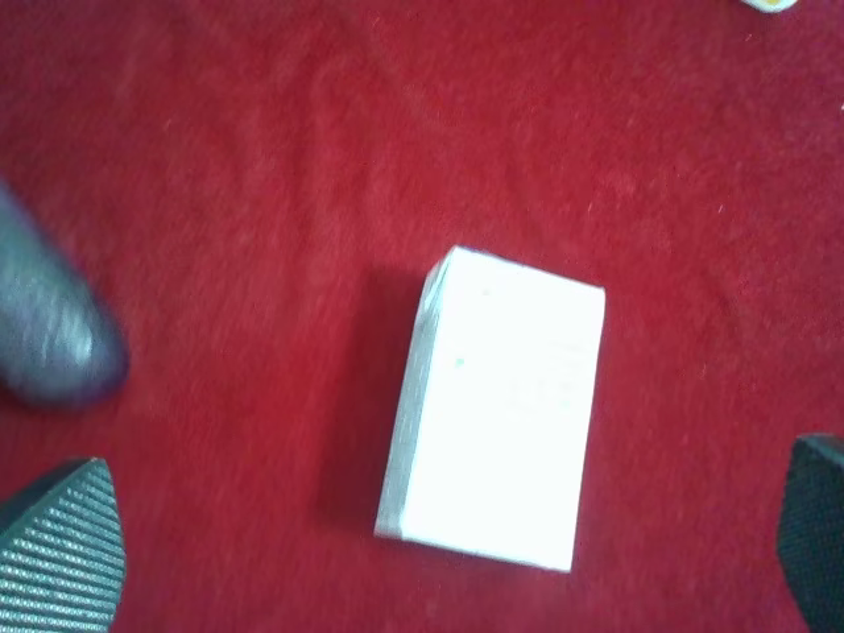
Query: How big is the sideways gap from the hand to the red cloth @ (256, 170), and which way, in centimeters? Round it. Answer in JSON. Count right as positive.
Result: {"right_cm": -7}
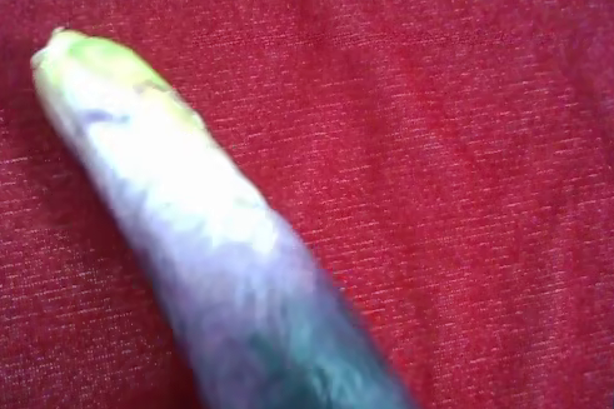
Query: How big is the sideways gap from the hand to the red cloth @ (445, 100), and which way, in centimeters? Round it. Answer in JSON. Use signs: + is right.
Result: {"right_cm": 5}
